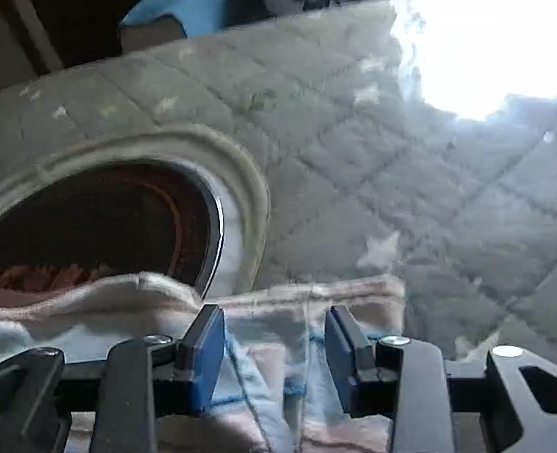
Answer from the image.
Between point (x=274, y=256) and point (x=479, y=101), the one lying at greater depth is point (x=479, y=101).
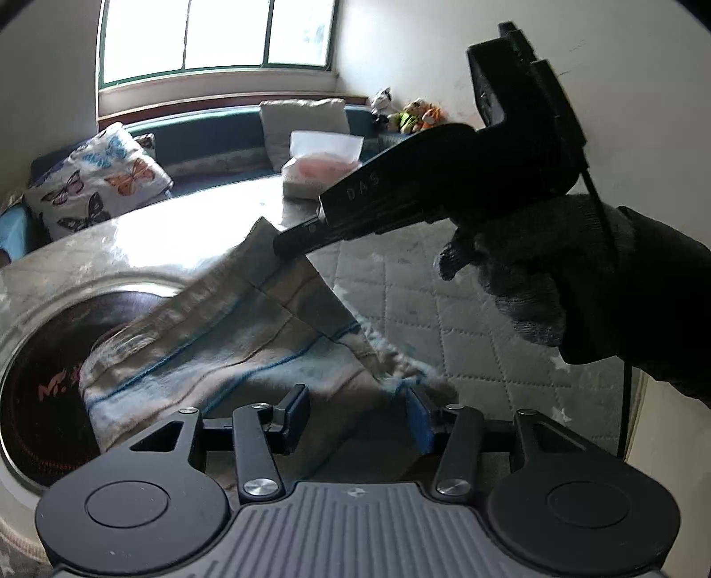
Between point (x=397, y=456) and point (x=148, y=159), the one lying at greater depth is point (x=148, y=159).
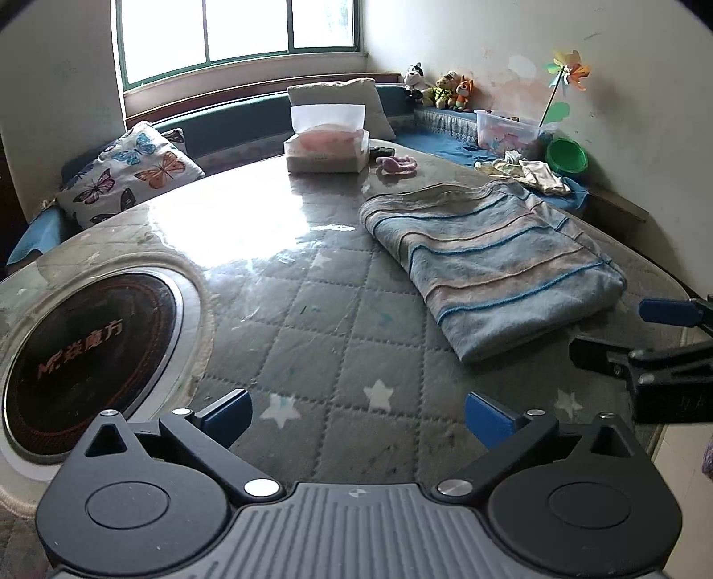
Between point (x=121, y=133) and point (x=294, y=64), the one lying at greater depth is point (x=294, y=64).
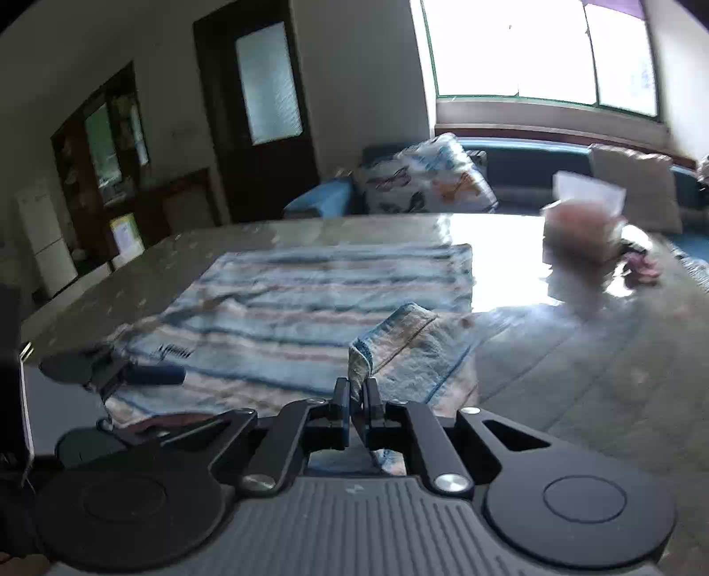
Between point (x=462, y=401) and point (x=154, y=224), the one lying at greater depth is point (x=154, y=224).
